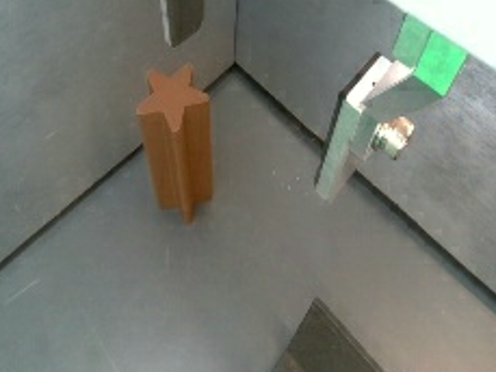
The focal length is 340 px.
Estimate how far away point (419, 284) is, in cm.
29.2
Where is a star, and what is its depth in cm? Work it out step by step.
Pixel: (178, 145)
Opposite edges: (146, 151), (210, 139)
Size in the image = √((210 - 146)² + (151 - 139)²) = 65 px
Real size ≈ 5.2 cm
Depth = focal length × real size / size in the image = 340 × 5.2 / 65 = 27.2 cm
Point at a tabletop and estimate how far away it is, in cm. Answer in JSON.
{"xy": [87, 316], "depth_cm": 27.9}
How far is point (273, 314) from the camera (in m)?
0.280
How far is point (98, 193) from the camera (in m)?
0.334
